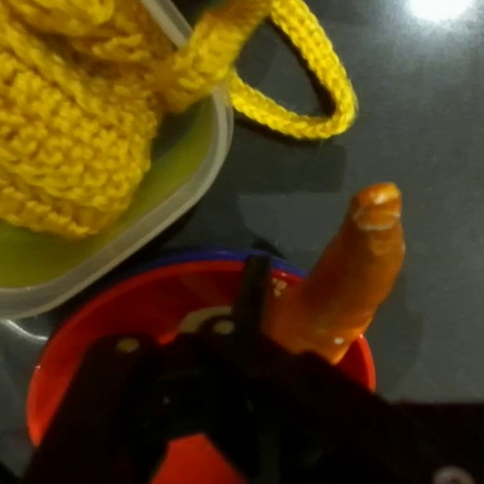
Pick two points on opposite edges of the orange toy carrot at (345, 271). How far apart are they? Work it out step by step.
True size ≈ 2.1 cm
Edges: (322, 253), (382, 300)
Apparent size = √((382 − 322)² + (300 − 253)²) = 76 px
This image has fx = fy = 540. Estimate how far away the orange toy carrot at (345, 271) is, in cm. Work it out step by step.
Distance = focal length × true size / apparent size = 540 × 2.1 / 76 = 14.9 cm
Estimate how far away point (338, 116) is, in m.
0.226
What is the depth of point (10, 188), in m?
0.166
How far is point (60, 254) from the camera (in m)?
0.185
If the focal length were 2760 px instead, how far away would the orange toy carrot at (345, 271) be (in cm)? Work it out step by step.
Distance = focal length × true size / apparent size = 2760 × 2.1 / 76 = 76.3 cm
